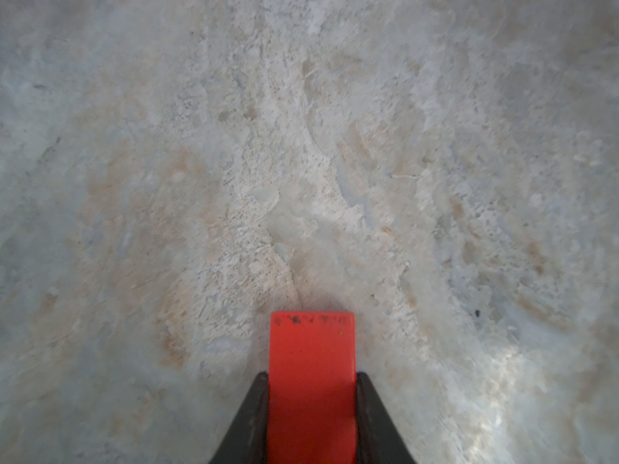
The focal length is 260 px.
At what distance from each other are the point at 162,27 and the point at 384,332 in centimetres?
17.8

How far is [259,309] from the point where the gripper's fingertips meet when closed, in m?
0.034

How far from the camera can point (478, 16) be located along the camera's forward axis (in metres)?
0.125

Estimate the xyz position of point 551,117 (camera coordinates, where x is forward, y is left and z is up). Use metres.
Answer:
(0.113, -0.106, 0.047)

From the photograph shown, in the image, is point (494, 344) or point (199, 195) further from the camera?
point (199, 195)

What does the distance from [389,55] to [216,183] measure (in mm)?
100

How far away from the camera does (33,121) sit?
135mm

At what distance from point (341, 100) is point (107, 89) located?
0.119m

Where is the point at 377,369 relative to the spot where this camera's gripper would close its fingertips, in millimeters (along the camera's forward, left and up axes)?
(6, -25, 2)

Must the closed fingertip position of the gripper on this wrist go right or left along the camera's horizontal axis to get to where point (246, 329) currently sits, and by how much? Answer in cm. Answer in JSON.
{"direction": "left", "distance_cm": 2.7}

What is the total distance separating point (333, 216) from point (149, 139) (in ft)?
0.313

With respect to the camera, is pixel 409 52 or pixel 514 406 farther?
pixel 409 52

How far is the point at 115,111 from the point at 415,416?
0.611 ft

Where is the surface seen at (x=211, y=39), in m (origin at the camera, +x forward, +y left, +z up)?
(0.135, 0.050, 0.092)

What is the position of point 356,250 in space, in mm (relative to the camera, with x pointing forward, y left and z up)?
(109, -20, -7)

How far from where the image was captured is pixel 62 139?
131mm

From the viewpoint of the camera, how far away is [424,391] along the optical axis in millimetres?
98

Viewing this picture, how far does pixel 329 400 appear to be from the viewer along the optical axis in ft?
0.280

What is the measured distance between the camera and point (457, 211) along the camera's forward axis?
10.9 cm

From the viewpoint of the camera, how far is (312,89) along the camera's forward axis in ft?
0.411

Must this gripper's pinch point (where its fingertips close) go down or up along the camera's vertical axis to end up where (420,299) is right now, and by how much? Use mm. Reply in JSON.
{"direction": "up", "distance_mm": 26}

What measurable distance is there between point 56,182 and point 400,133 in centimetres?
16.4

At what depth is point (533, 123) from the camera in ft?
0.371

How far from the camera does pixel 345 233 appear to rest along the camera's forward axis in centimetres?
11.1

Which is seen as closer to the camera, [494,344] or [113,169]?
[494,344]
